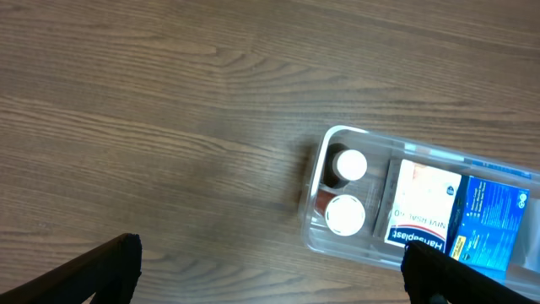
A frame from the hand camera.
From the wrist camera view, how far is the container at column 363, row 247 from the fingertips? Roughly is fine. 30 cm
Looking at the image, is the white cap at column 346, row 212 situated on the gripper's left or right? Right
Along the gripper's axis, how far is the white cap at column 346, row 212 ahead of the jaws? Roughly is fine. 11 cm
